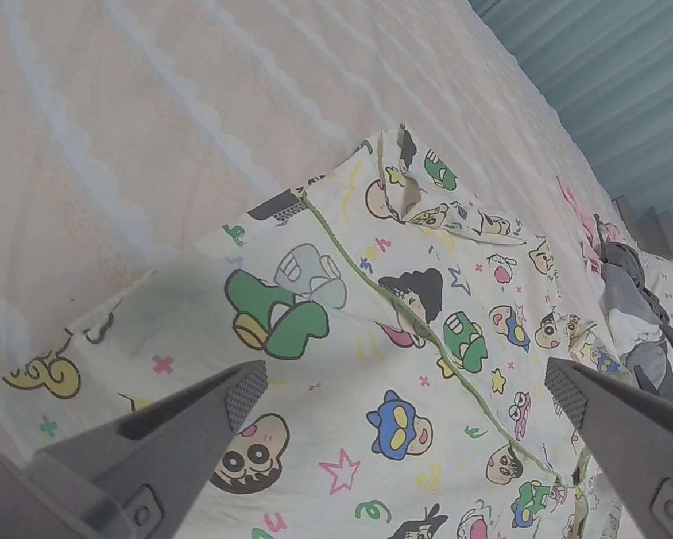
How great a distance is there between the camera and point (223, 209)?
0.17 meters

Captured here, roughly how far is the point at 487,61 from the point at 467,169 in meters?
0.45

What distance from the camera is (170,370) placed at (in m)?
0.12

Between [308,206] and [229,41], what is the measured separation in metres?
0.15

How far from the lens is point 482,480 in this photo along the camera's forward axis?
0.19 meters

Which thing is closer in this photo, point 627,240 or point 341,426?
point 341,426

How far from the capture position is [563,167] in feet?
1.89

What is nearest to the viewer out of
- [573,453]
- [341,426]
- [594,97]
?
[341,426]

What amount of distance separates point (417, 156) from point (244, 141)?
157 mm

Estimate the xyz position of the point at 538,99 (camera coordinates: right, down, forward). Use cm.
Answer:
(66.8, -56.5, 74.0)

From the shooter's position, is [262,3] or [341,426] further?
[262,3]

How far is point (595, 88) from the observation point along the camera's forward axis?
2.674 feet

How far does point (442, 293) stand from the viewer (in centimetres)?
21.1

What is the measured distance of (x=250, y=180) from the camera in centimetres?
17.9

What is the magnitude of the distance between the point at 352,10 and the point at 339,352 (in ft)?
1.29

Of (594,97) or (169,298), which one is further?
(594,97)

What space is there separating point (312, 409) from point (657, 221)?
2.08 m

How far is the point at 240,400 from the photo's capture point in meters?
0.09

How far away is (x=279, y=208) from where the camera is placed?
178 millimetres

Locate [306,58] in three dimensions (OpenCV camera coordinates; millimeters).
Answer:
(-35, -186, 229)

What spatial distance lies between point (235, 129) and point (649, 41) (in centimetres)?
155.2

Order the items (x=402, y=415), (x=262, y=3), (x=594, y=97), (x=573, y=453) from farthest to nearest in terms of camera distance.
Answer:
(x=594, y=97) → (x=573, y=453) → (x=262, y=3) → (x=402, y=415)

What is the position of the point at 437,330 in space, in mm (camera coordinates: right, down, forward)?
(68, 44, 198)
